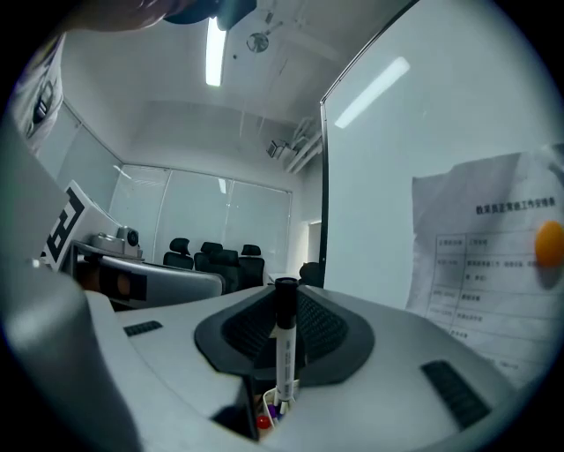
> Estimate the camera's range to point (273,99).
Around 1.77 m
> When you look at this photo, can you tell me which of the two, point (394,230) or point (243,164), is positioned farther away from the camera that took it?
Point (243,164)
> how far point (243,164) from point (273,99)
Around 1.29 m
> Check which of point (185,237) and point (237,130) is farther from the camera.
Point (237,130)
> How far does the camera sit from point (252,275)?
Around 2.01 m
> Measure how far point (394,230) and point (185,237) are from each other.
Around 2.46 m
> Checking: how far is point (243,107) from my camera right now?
Around 1.84 m
